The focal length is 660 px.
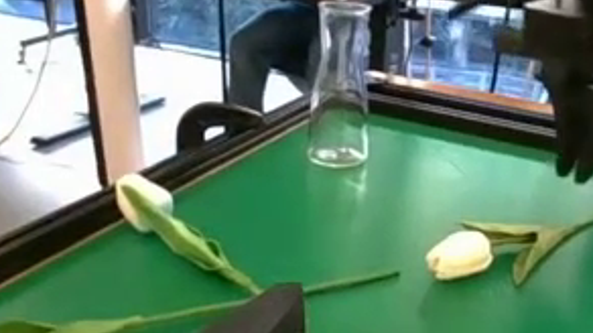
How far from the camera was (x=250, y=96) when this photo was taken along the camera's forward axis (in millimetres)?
2694

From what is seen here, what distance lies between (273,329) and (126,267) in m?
0.379

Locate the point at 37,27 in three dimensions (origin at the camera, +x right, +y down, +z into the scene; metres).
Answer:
(-1.524, -0.826, 4.243)

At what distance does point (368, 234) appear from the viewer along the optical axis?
0.492m

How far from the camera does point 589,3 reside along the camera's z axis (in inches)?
15.21

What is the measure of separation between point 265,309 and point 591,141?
0.413 meters

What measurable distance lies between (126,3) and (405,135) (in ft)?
5.793

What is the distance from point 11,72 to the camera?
391.5 centimetres

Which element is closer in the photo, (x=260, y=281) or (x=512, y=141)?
(x=260, y=281)

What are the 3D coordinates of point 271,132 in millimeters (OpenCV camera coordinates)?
(-22, -33, 671)

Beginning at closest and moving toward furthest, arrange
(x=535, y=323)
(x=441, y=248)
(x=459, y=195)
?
(x=535, y=323)
(x=441, y=248)
(x=459, y=195)

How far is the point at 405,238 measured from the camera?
19.25 inches

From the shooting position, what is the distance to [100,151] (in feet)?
7.937

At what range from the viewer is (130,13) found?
7.474ft

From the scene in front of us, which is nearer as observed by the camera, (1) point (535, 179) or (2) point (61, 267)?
(2) point (61, 267)

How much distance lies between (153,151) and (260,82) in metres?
0.565

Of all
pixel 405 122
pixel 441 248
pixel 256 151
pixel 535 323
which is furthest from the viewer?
pixel 405 122

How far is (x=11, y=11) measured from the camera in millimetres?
4220

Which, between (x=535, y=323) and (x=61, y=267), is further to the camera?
(x=61, y=267)

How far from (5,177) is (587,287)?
8.439 feet

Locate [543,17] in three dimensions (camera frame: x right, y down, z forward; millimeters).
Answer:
(155, -94, 399)

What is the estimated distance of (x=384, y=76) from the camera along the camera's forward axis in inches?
33.53

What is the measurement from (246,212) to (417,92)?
1.105 ft
